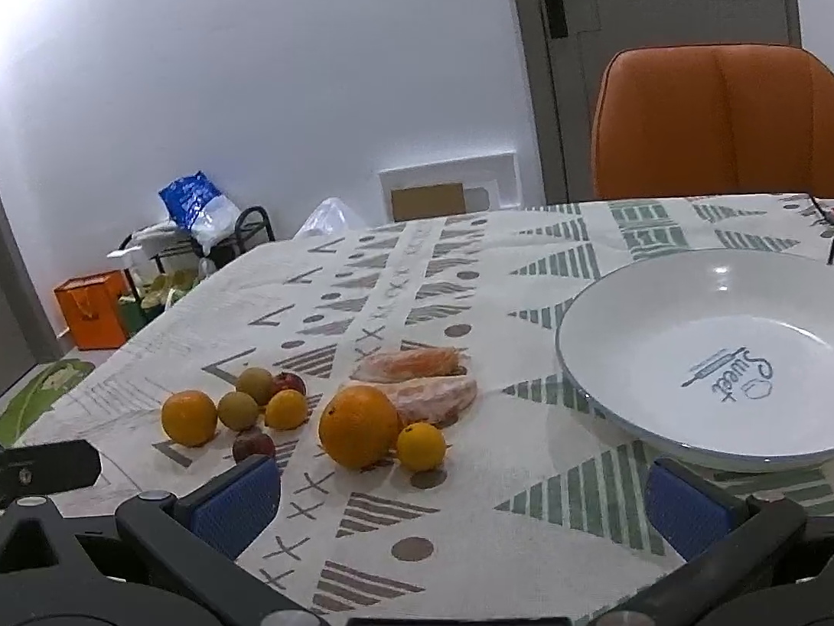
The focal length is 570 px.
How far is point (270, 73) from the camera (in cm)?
173.4
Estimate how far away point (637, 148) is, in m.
0.73
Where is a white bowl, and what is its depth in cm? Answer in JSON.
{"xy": [734, 359], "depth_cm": 30.6}
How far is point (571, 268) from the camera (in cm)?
45.3
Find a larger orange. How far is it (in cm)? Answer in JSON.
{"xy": [359, 425], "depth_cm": 28.0}
